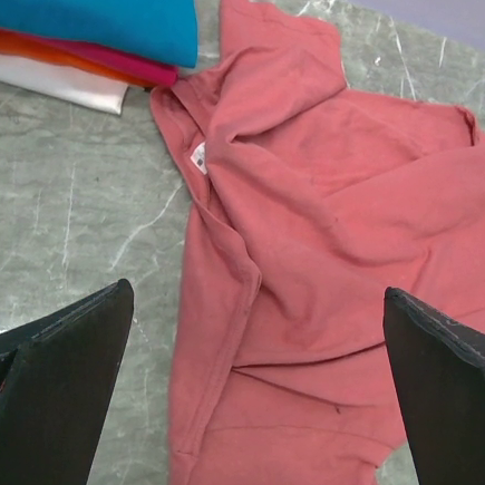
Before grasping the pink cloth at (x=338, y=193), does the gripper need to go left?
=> No
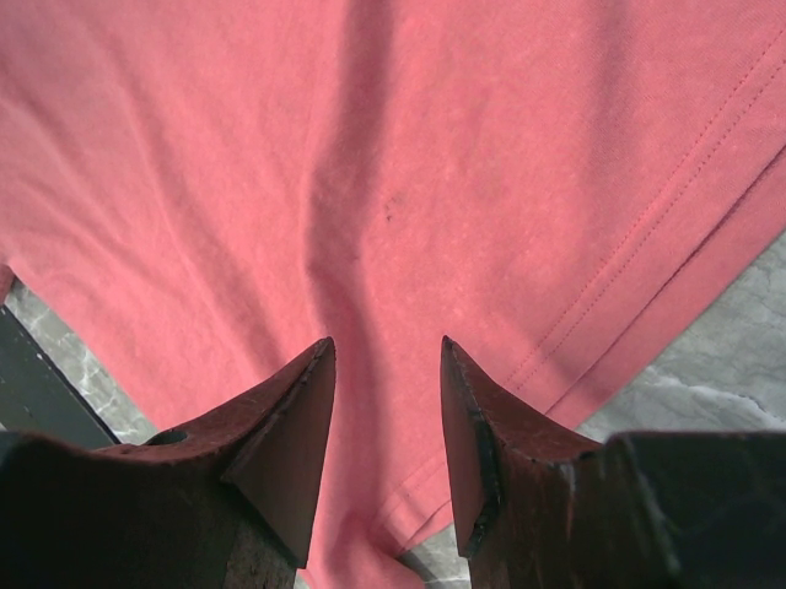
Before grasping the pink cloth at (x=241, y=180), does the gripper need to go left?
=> Yes
